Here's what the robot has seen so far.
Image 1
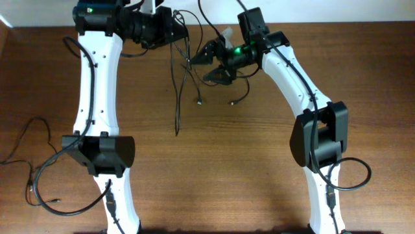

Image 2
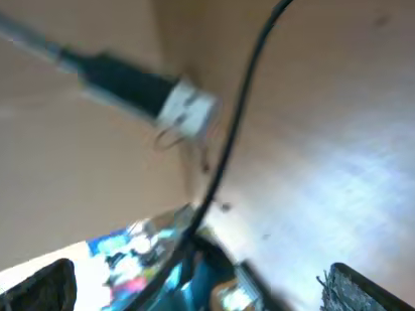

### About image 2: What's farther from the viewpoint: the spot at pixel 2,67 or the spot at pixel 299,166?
the spot at pixel 2,67

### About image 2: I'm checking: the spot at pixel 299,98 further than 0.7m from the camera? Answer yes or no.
no

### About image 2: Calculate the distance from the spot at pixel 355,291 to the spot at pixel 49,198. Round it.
0.85m

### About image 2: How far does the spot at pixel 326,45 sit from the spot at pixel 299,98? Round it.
0.07m

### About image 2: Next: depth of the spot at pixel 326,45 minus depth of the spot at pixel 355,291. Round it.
0.20m

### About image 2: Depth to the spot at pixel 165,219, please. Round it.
2.45m

